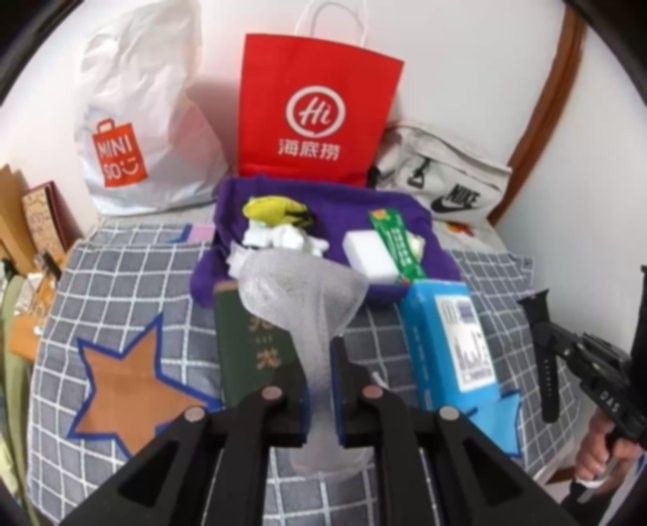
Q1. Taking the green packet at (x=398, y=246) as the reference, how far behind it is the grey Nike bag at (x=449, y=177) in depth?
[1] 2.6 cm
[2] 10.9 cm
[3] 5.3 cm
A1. [3]

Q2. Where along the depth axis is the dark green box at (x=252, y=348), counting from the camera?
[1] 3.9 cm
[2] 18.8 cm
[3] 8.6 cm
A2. [2]

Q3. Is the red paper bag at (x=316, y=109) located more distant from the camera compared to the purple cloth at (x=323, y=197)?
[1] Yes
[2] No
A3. [2]

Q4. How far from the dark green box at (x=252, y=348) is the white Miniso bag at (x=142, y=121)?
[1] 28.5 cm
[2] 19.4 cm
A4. [1]

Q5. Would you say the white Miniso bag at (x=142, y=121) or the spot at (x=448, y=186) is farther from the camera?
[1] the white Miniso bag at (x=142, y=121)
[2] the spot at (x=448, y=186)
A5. [2]

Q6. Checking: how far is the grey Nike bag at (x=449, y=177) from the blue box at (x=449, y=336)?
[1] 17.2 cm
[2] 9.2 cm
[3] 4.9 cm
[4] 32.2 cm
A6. [4]

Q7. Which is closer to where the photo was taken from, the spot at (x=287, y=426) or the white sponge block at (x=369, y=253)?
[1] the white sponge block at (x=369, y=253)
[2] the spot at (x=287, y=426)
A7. [2]

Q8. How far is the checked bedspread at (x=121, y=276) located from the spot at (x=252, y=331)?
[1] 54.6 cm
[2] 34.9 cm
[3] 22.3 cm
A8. [3]

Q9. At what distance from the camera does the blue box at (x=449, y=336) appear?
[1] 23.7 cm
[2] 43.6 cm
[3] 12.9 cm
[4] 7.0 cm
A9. [1]

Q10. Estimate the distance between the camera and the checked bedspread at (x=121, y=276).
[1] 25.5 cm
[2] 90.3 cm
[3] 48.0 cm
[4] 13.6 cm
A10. [1]

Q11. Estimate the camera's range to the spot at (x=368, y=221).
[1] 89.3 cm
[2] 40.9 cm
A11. [2]

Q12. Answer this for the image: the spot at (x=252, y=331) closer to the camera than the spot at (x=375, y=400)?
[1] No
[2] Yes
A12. [1]

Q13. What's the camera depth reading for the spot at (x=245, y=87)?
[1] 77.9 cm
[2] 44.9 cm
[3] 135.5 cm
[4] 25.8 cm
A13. [4]

